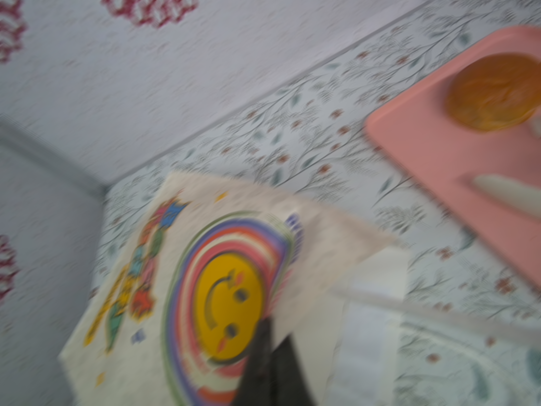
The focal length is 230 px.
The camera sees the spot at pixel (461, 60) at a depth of 0.342 meters.
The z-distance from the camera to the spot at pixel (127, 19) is 0.364 meters.
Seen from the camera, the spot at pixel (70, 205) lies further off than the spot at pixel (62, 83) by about 0.100 meters.
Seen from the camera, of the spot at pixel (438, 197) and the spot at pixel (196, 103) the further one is the spot at pixel (196, 103).
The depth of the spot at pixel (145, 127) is 0.499 meters.
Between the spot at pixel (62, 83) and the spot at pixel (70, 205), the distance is 0.237 meters.
